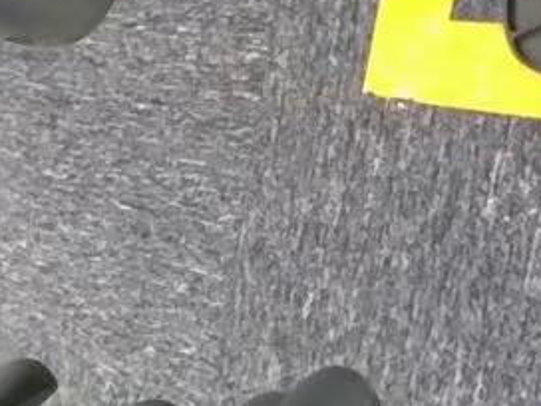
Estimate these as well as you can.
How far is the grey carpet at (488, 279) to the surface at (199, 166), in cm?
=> 34.1 cm
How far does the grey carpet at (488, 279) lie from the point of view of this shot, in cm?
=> 79.0 cm
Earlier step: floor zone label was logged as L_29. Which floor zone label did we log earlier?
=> The floor zone label was logged as L_29.
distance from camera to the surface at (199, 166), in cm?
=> 98.2 cm
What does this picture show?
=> A close view of a streaky grey carpet with a yellow corner-shaped marking at the top right and dark rounded shapes at the edges.
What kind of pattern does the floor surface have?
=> Short flecked streaks
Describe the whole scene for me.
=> The camera looks down at a grey, flecked carpet that fills most of the frame. A bright yellow angled piece sits in the top right corner, with a dark object partly over it. More dark rounded shapes poke in at the top left and along the bottom edge.
